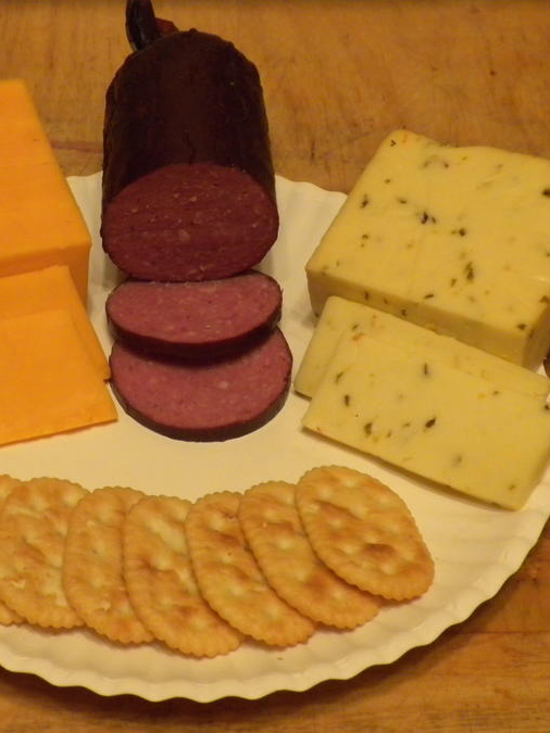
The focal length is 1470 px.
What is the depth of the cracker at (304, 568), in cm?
41.6
